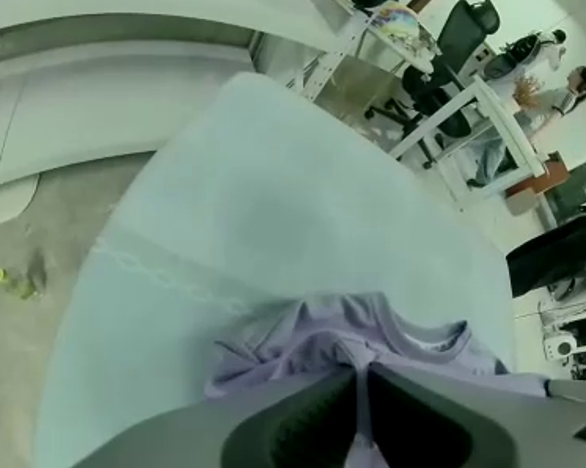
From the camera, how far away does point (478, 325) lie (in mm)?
267

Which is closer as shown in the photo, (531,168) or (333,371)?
(333,371)

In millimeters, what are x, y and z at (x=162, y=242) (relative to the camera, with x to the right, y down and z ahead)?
(-94, 5, 167)

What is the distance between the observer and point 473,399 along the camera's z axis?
5.2 cm

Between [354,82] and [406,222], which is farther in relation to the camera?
[354,82]

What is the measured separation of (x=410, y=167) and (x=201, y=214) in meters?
1.756

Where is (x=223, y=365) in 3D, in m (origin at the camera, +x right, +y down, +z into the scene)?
(-0.050, 0.086, 0.148)

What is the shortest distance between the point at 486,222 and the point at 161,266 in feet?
8.797

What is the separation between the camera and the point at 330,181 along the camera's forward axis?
254 millimetres

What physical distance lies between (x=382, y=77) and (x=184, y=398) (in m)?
1.941

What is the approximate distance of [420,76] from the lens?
1208 millimetres

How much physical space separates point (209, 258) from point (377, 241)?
171mm

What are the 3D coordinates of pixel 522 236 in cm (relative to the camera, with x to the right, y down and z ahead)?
(312.2, -1.9, 228.1)

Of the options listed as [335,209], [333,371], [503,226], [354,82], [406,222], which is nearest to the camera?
[333,371]

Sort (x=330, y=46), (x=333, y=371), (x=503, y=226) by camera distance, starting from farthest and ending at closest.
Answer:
1. (x=503, y=226)
2. (x=330, y=46)
3. (x=333, y=371)

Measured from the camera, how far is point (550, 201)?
276.0cm

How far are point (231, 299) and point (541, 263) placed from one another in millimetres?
1379

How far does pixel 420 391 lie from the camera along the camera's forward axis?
0.065 m

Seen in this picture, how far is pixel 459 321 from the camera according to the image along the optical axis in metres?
0.247

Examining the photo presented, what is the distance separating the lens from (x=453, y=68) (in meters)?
1.204

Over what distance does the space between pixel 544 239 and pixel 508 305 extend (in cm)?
96.7

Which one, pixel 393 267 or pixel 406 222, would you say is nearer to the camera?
pixel 393 267

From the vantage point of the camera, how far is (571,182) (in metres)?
2.357
